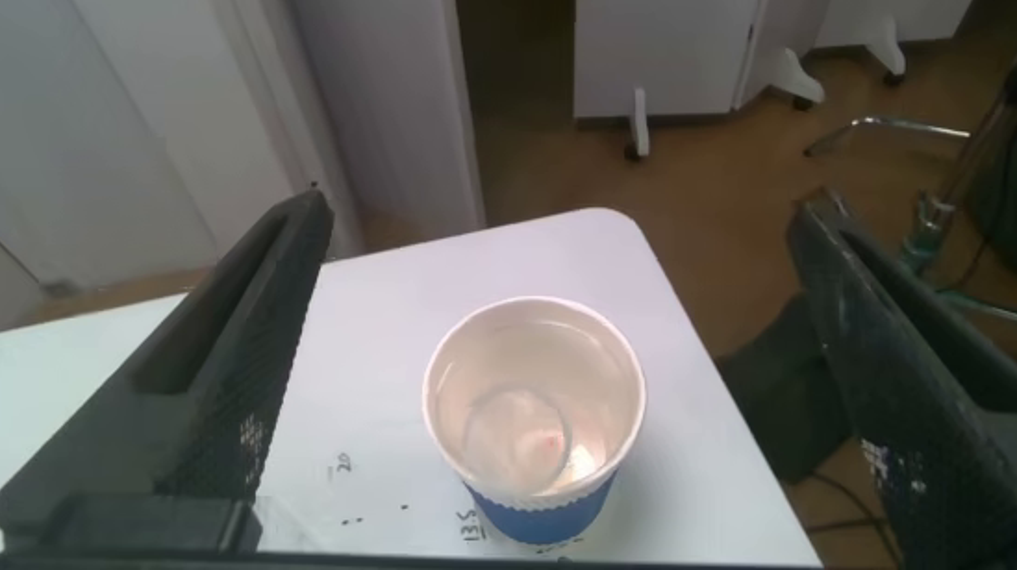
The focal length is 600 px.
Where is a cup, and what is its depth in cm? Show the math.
Location: (536, 378)
Edge pixels: (429, 363), (623, 460)
Span in pixels = √((623 - 429)² + (460 - 363)²) = 217 px
Actual span ≈ 7.4 cm
Depth = focal length × actual span / span in pixels = 600 × 7.4 / 217 = 20.5 cm
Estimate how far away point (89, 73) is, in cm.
101.9
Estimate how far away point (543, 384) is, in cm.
20.7
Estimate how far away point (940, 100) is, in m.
1.562
